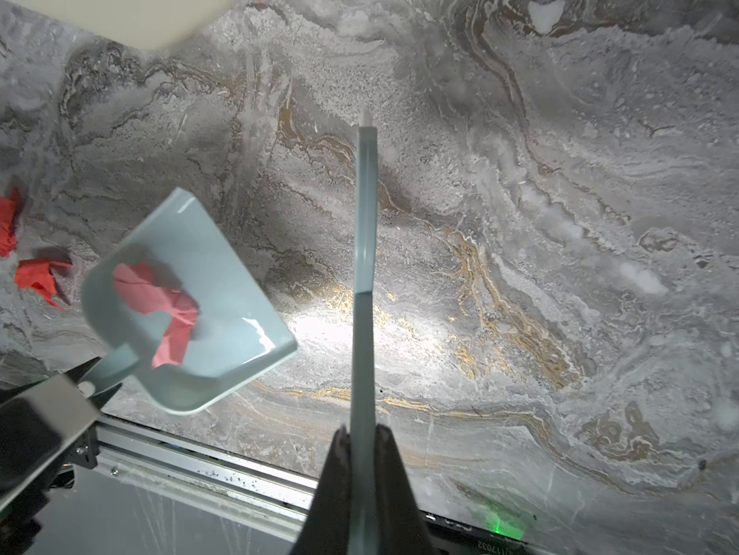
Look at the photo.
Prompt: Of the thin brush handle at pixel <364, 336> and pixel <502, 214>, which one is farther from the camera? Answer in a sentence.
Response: When pixel <502, 214> and the thin brush handle at pixel <364, 336> are compared by camera distance, the farther is pixel <502, 214>.

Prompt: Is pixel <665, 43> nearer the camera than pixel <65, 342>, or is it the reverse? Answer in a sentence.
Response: Comparing pixel <665, 43> with pixel <65, 342>, the nearer to the camera is pixel <665, 43>.

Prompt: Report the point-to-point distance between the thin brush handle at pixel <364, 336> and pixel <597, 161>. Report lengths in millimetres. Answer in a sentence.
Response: The thin brush handle at pixel <364, 336> and pixel <597, 161> are 209mm apart.

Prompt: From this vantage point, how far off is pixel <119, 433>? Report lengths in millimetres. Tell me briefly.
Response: The camera sees pixel <119, 433> at a depth of 404mm.

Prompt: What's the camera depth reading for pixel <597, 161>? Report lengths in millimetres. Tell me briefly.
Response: The distance from the camera to pixel <597, 161> is 214mm.

